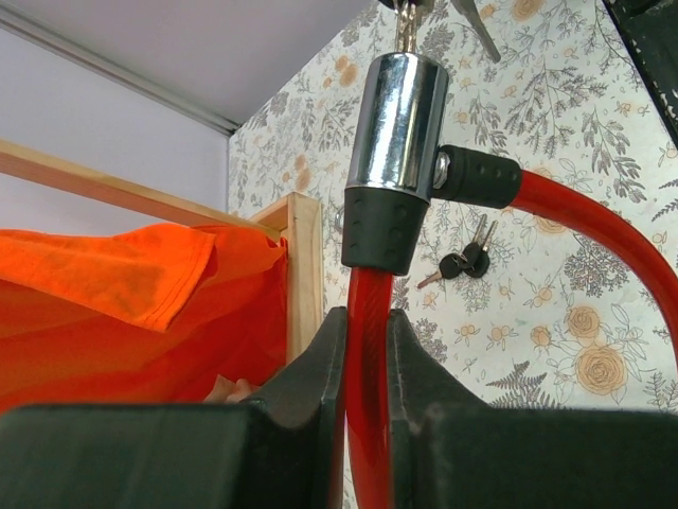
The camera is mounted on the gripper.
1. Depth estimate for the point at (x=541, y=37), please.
47.6 cm
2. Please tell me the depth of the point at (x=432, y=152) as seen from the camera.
12.3 cm
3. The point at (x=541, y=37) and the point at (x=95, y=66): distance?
78.2 cm
